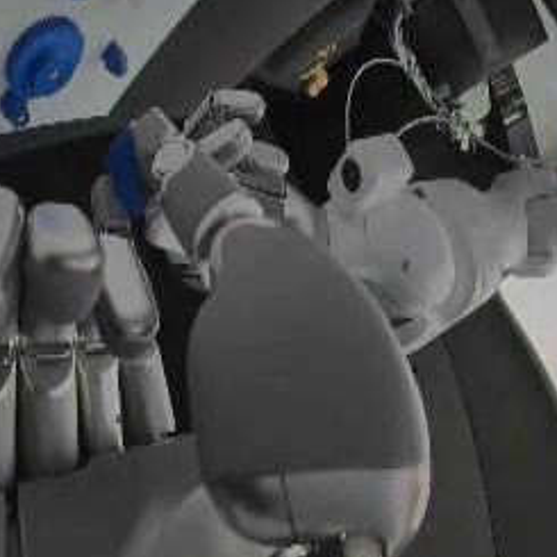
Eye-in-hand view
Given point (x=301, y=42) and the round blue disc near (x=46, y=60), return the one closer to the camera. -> round blue disc near (x=46, y=60)
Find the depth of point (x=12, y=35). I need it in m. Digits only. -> 0.111
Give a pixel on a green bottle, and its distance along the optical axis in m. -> green bottle not visible
